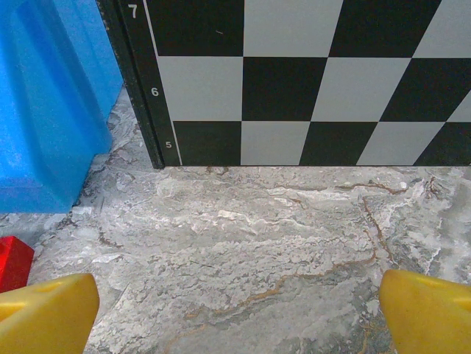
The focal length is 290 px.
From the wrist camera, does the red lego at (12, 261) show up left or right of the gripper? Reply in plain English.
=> With the gripper as reference, the red lego at (12, 261) sits to the left.
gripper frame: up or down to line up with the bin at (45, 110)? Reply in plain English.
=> For pointing at the bin at (45, 110), the required vertical shift in gripper coordinates is up.
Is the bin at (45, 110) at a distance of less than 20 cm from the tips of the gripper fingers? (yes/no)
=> Yes.
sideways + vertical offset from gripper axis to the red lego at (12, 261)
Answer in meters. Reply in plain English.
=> Aligning the claw with the red lego at (12, 261) in the gripper's frame takes 0.112 m to the left and 0.026 m down.
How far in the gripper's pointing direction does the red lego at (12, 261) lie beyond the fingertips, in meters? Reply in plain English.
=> Only counting the approach direction, the red lego at (12, 261) is forward of the fingertip plane by 0.041 m.
